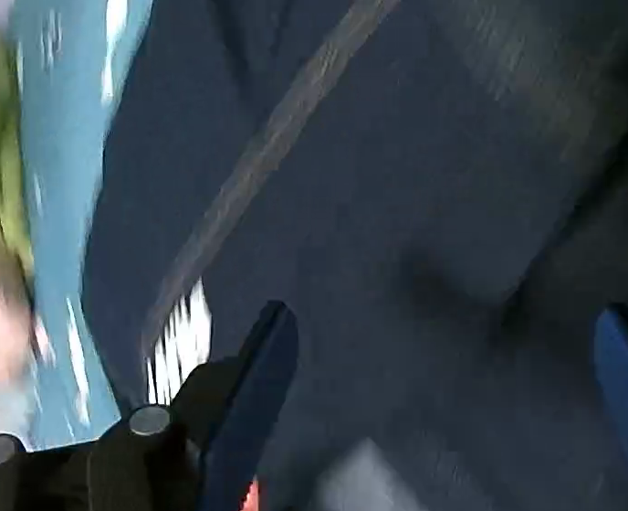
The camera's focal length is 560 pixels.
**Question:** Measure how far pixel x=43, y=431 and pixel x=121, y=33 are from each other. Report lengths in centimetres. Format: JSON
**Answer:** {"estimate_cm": 97}

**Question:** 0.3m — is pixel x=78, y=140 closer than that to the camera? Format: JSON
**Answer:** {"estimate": false}

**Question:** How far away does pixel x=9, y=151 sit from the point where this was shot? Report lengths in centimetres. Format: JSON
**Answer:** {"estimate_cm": 91}

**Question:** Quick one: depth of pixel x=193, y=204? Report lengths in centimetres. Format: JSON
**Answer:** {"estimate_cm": 29}

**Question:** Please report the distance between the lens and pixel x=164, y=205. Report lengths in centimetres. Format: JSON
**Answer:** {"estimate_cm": 32}

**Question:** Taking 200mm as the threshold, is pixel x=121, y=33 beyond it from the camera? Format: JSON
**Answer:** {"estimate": true}

